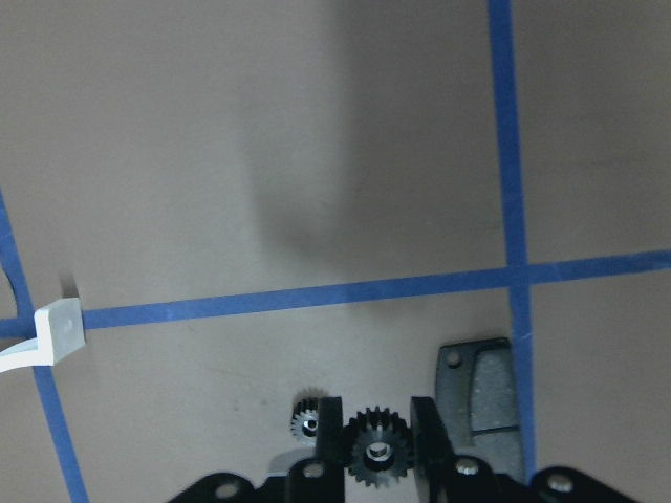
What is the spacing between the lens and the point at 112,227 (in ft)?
0.75

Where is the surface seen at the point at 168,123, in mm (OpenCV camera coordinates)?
(-76, -58, 218)

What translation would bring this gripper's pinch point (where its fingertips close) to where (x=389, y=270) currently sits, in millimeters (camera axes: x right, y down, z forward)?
(12, -49, 74)

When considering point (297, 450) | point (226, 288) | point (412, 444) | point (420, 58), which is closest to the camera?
point (412, 444)

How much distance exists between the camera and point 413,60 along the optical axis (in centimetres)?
21.2

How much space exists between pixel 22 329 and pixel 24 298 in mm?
17

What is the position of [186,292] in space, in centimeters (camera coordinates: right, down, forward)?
(-7.4, 1.9, 23.7)

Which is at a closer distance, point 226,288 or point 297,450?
point 226,288

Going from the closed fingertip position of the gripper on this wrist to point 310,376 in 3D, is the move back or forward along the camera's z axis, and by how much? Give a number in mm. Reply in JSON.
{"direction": "forward", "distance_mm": 86}

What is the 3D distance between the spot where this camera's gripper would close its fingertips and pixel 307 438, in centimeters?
9.6

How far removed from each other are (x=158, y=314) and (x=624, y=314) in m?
0.23

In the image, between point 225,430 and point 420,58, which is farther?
point 225,430

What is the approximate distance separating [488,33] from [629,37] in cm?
6.2

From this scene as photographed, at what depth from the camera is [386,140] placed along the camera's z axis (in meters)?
0.22

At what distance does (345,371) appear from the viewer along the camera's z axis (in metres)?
0.25

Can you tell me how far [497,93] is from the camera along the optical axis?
215mm

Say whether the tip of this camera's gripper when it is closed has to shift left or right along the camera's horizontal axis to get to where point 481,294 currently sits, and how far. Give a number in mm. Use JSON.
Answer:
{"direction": "right", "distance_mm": 57}

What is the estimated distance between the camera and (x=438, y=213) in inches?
8.95

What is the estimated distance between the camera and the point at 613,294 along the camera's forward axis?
0.776ft

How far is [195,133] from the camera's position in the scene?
219 mm

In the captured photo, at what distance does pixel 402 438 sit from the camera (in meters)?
0.15

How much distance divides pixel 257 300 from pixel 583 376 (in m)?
0.17

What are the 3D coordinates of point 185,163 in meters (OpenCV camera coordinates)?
(-0.070, -0.041, 0.222)

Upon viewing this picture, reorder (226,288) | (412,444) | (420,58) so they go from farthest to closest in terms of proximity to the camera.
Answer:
(226,288)
(420,58)
(412,444)

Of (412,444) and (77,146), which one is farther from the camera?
(77,146)

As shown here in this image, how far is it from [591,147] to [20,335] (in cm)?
28.9
